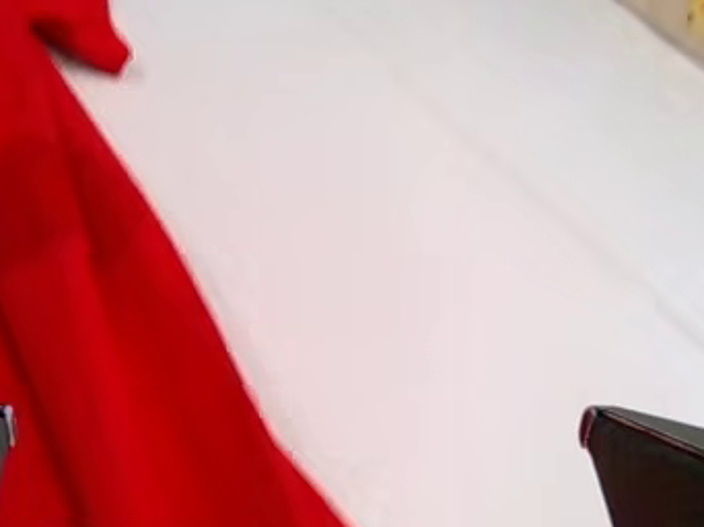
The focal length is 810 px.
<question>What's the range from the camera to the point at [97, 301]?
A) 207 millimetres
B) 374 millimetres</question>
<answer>A) 207 millimetres</answer>
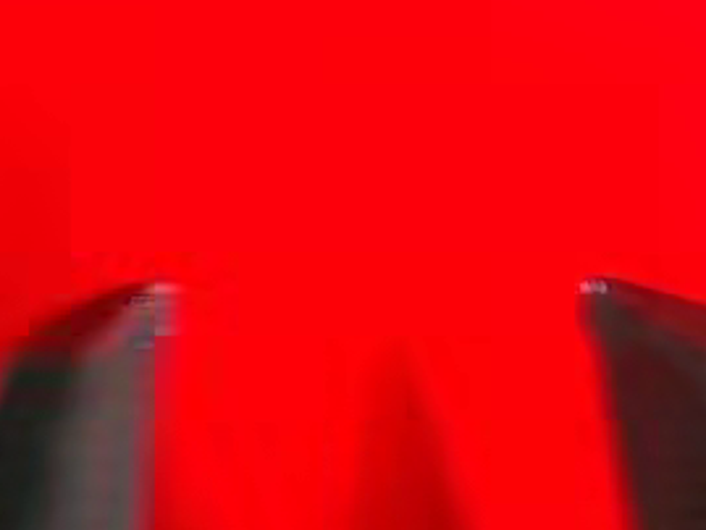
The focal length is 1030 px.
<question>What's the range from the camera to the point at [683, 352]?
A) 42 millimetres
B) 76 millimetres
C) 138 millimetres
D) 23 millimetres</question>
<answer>B) 76 millimetres</answer>
